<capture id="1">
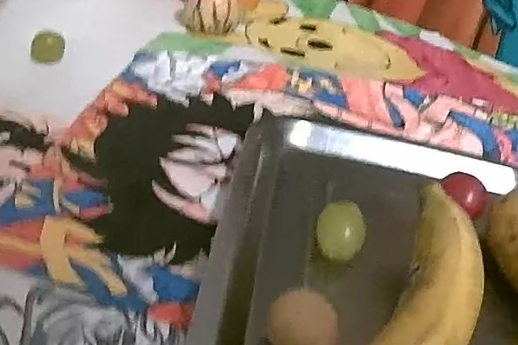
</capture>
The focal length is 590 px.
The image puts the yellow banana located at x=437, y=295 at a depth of 229 mm.
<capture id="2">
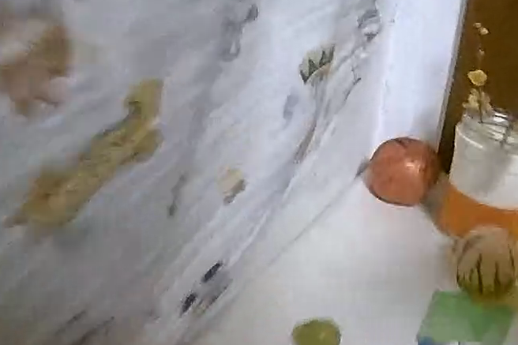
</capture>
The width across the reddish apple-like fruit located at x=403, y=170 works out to 62 mm.
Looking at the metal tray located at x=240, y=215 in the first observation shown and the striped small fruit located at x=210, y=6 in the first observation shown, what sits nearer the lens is the metal tray.
